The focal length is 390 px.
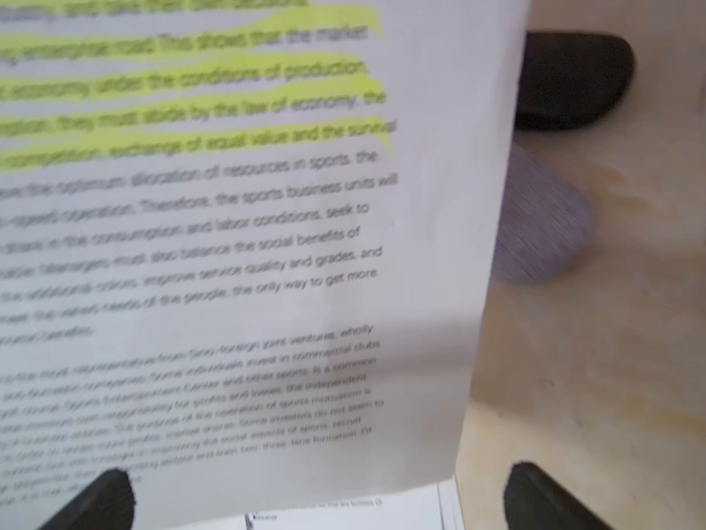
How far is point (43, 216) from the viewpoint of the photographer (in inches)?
3.49

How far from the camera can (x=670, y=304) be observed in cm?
21.7

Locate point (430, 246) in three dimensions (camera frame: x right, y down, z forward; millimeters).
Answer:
(23, -5, 124)

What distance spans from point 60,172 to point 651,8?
1.276 feet

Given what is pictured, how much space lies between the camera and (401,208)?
0.115 m

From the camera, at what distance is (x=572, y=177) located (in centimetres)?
27.6

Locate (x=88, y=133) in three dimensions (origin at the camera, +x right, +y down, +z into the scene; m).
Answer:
(-0.061, -0.028, 0.085)

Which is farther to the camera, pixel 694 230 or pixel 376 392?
pixel 694 230

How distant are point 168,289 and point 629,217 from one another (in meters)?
0.257

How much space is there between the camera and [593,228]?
233mm

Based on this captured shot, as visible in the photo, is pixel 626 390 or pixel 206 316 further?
pixel 626 390

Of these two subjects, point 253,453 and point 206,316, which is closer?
point 206,316

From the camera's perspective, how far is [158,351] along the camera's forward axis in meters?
0.114

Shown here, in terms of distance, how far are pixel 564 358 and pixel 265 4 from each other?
0.222m

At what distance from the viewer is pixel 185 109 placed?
0.089 m

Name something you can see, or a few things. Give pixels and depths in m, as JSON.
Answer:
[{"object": "dark case", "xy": [572, 80], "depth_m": 0.277}, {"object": "grey case", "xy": [543, 220], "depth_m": 0.238}]

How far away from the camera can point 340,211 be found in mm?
110

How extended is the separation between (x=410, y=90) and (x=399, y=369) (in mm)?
89
